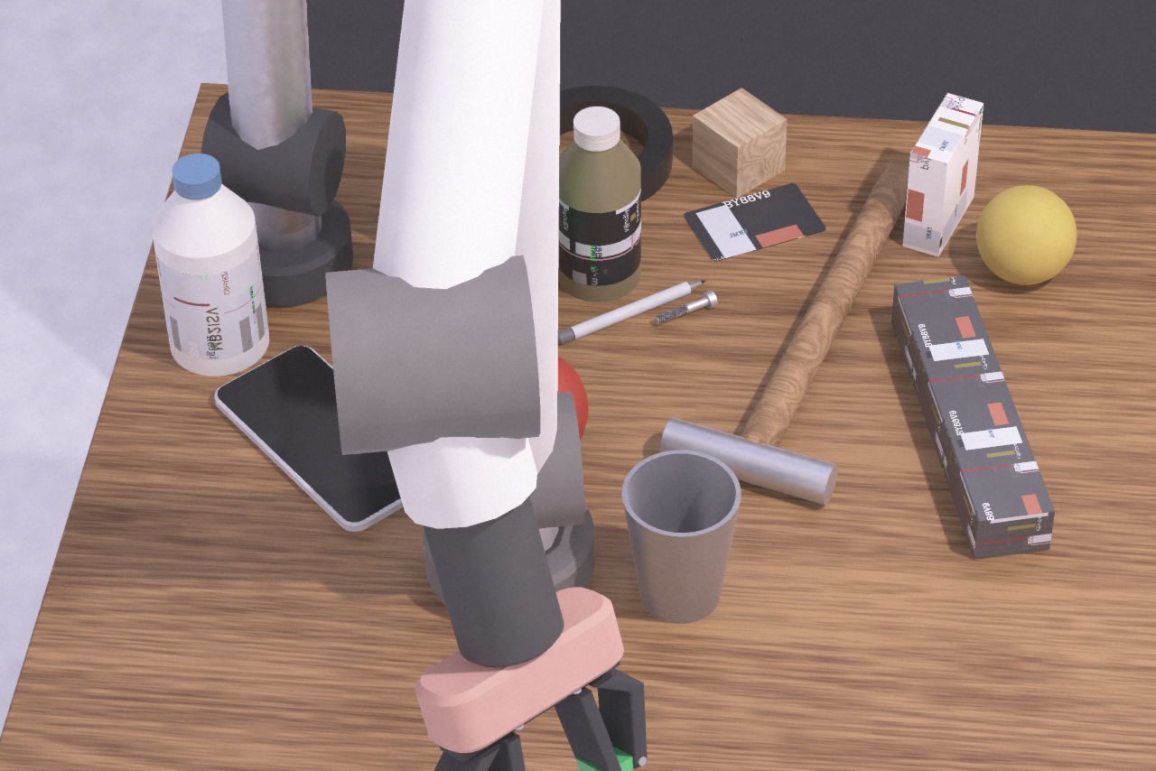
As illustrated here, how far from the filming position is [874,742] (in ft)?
5.66

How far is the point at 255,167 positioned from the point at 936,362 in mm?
459

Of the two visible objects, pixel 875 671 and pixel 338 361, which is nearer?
pixel 338 361

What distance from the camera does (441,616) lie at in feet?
5.90

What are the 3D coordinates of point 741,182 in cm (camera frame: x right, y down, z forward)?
(11.3, -14.1, 206.3)

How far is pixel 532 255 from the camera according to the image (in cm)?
154.1

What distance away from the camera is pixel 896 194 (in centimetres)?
203.5

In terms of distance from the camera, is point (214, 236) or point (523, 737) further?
point (214, 236)

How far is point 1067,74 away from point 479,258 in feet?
4.25

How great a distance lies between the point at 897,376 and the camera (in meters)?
1.94

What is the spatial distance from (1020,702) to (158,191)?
190.7 centimetres

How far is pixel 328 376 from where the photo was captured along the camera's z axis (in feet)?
6.36

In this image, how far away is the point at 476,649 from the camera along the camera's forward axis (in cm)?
133.4

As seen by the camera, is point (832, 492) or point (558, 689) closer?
point (558, 689)

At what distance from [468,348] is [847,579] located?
2.022ft

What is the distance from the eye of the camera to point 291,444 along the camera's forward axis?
189.4 cm

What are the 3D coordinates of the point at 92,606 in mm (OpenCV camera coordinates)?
(-296, 135, 1810)
